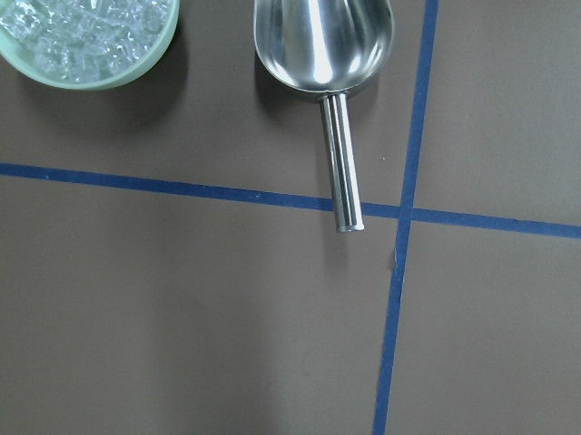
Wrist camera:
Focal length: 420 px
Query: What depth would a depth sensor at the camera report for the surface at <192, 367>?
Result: ~13.4 inches.
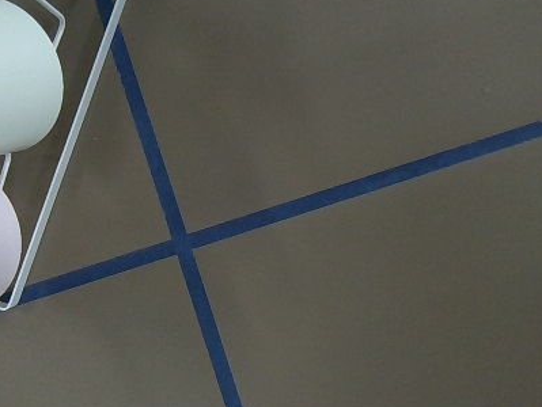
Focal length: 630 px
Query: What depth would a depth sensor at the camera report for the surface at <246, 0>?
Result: ~15.5 inches.
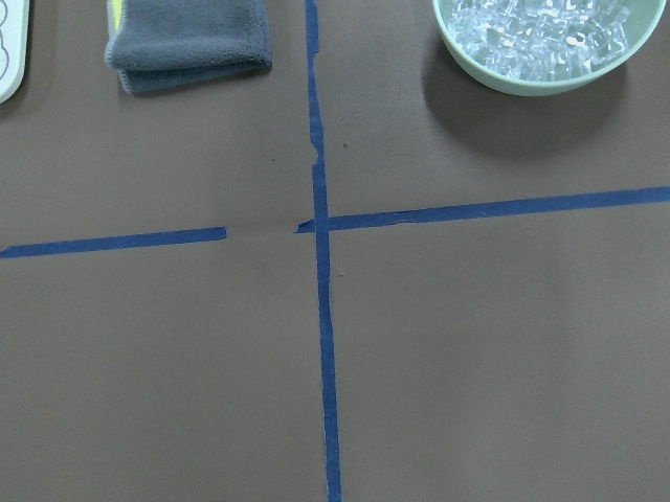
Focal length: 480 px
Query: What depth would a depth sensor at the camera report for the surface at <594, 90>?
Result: ~13.1 inches.
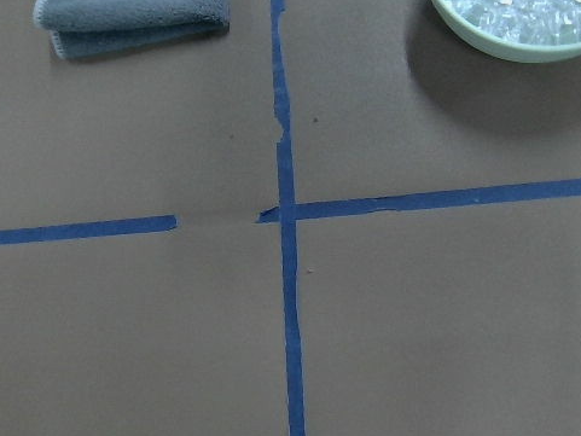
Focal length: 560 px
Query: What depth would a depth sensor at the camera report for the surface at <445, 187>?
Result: ~13.1 inches.
